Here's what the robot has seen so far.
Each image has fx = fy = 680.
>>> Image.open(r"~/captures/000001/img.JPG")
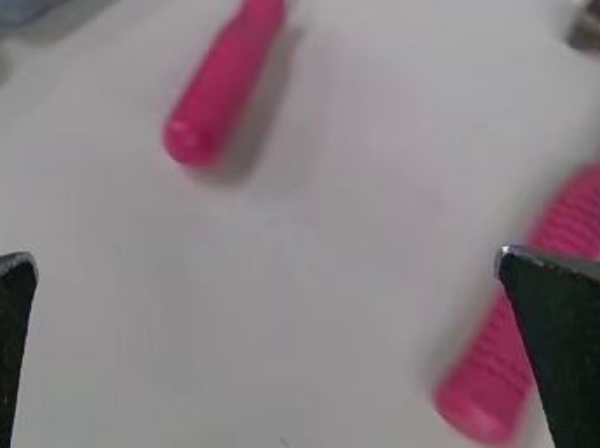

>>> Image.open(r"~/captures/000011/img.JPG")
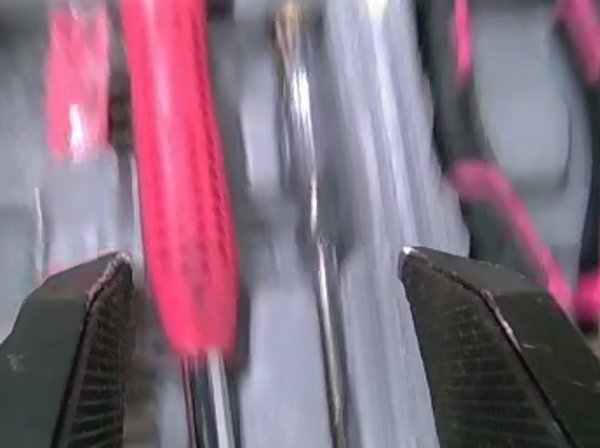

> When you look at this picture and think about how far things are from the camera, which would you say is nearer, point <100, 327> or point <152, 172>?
point <100, 327>
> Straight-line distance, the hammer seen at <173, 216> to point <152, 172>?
approximately 0.012m
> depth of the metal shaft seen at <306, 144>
approximately 0.174m
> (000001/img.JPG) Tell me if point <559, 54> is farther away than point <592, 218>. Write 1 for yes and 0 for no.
1
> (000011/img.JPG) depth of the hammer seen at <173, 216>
approximately 0.161m
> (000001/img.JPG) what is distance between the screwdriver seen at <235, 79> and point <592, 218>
approximately 0.126m
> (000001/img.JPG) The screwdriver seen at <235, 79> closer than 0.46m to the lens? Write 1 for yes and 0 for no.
1
